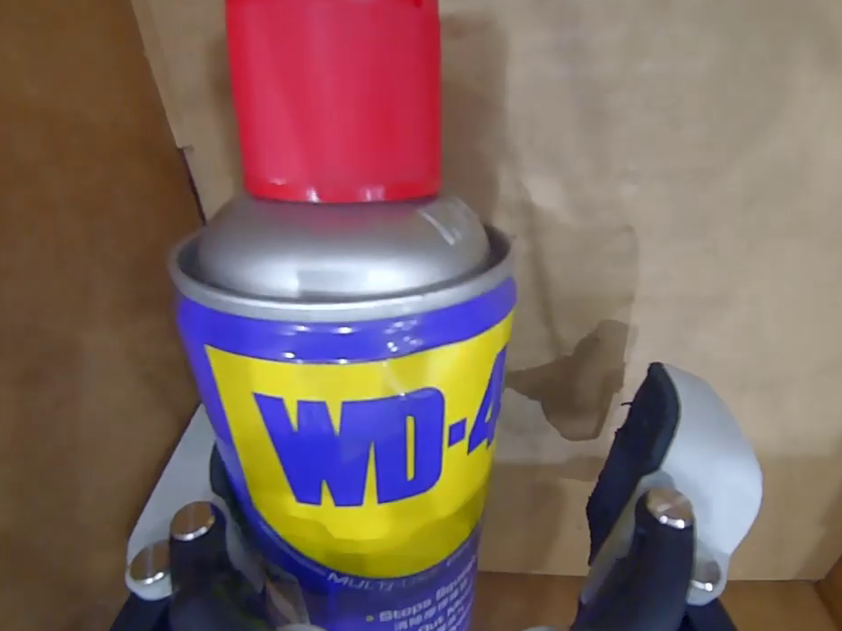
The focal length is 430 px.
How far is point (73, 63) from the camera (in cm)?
7.5
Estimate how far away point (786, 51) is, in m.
0.078
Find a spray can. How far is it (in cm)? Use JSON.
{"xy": [344, 307], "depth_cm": 5.5}
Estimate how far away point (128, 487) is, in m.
0.092
